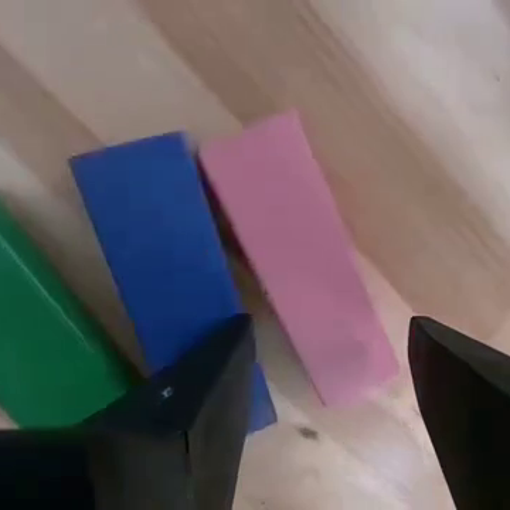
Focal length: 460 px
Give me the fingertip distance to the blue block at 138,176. It measures 6cm.
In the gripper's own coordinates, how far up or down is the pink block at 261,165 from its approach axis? Moving 4cm up aligns it.
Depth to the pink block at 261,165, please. The camera is 10cm from the pink block at 261,165.
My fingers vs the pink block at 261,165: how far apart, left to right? 2cm left or so.
